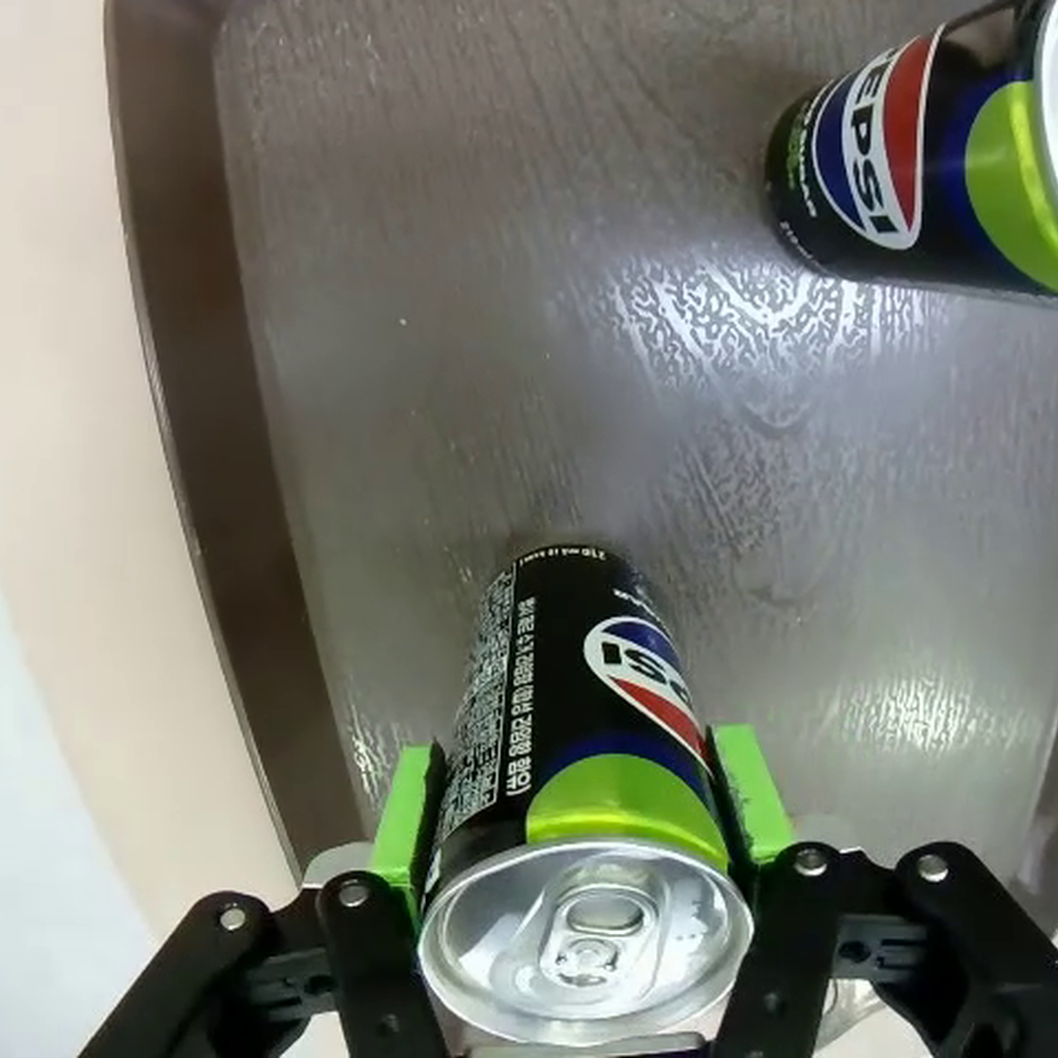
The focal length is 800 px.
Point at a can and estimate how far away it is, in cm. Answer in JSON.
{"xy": [587, 920], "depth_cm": 10.7}
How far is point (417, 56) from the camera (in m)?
0.17
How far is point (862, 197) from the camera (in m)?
0.13
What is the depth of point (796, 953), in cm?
8.4
